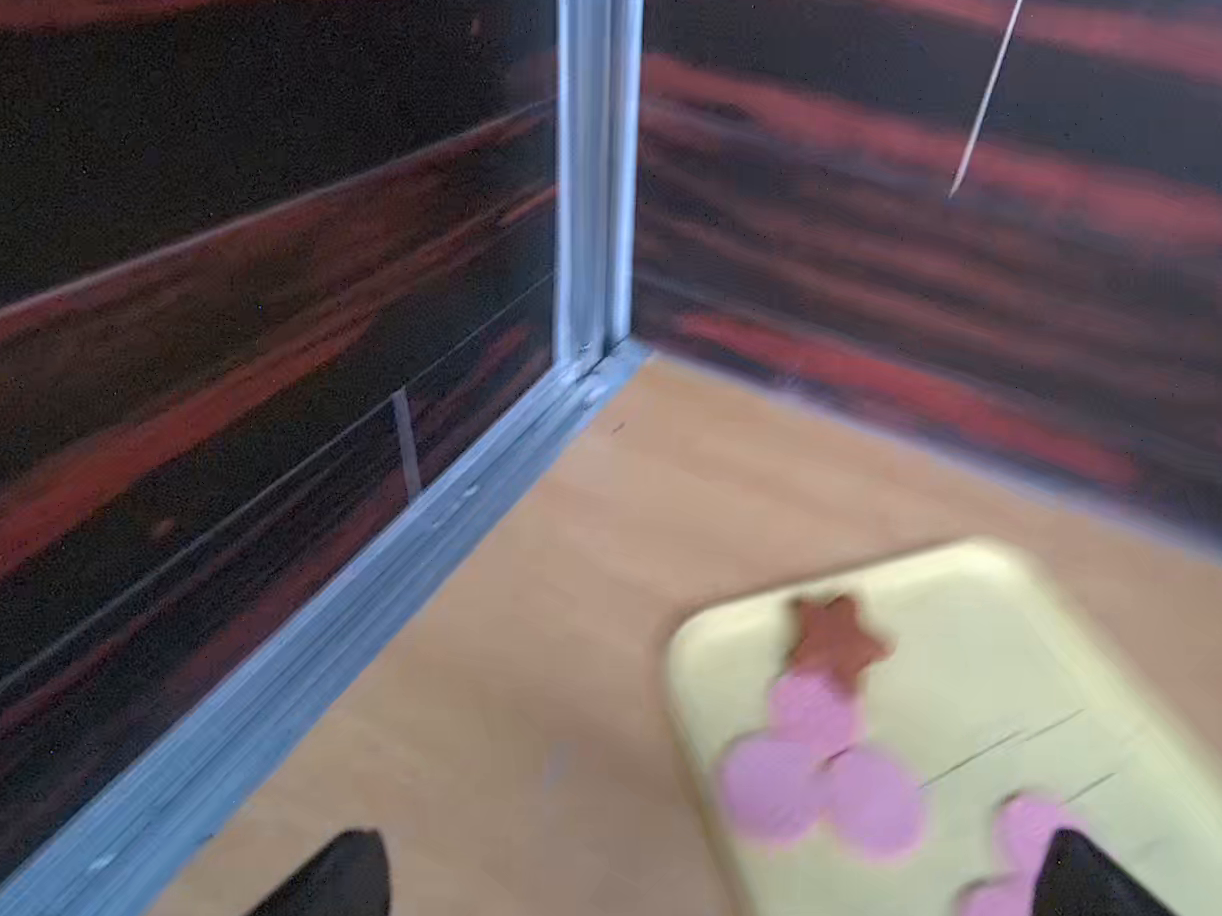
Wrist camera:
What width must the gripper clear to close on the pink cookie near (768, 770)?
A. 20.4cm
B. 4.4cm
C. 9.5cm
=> B. 4.4cm
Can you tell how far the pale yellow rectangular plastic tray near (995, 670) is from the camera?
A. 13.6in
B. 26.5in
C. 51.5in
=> A. 13.6in
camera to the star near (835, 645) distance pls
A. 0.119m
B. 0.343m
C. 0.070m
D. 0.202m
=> B. 0.343m
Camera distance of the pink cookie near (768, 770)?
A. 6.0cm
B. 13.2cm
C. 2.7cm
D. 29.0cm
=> D. 29.0cm
